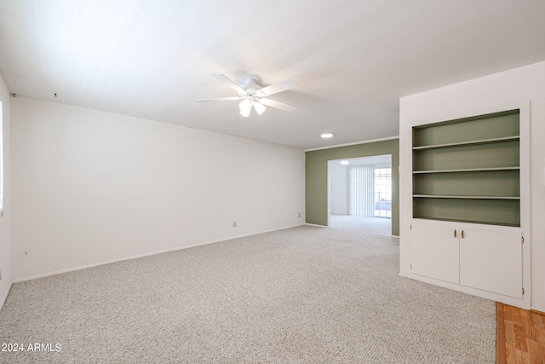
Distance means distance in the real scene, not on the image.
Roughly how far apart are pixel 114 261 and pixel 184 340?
2.65 m

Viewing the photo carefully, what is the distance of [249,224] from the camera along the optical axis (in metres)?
5.82

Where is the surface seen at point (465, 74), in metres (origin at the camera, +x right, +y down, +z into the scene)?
(2.05, -1.14, 2.47)

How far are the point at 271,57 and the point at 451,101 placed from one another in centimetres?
225

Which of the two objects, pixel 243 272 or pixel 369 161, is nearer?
pixel 243 272

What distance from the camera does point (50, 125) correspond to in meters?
3.26

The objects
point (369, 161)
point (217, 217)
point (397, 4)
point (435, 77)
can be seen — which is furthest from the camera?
point (369, 161)

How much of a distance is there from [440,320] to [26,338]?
3.53 m

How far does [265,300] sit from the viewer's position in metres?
2.50

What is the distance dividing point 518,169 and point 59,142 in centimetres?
570

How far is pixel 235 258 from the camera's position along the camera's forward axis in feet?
12.9

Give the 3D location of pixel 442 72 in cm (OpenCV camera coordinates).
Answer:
(178, -114, 243)

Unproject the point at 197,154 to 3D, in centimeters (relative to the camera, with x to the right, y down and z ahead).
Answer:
(-157, -57, 485)

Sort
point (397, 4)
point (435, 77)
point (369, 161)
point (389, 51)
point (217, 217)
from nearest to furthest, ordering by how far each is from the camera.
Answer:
point (397, 4)
point (389, 51)
point (435, 77)
point (217, 217)
point (369, 161)

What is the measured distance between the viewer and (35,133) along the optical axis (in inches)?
124

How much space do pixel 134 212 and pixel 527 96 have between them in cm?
538

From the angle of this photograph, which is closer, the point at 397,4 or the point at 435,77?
the point at 397,4

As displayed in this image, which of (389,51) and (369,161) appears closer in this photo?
(389,51)

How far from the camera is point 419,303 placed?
2.41 metres

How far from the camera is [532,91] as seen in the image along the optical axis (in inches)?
90.7

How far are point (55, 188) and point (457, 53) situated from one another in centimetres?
501

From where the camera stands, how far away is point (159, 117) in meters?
3.99

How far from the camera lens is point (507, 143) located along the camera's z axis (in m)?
2.58
